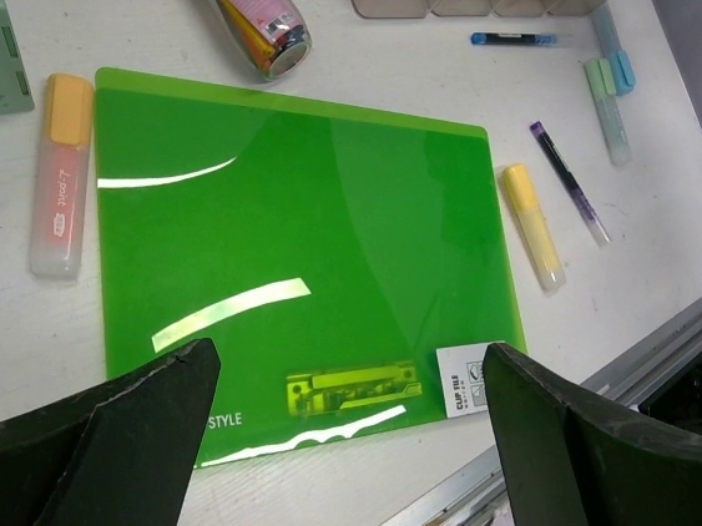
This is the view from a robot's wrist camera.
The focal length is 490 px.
[request] Moving a pointer leftward across the image, is the green folder reached after the yellow highlighter at (548, 267)?
[reply] yes
[request] Counting objects from the left edge of the photo, would the green folder be counted before the yellow highlighter at (548, 267)?
[reply] yes
[request] Moving sideways, through which edge could the orange highlighter at (57, 227) leave the frame after the shorter trip: right or left?
[reply] left
[request] If I poke the orange highlighter at (57, 227) on its right side, will it slide toward the centre of the photo?
[reply] no
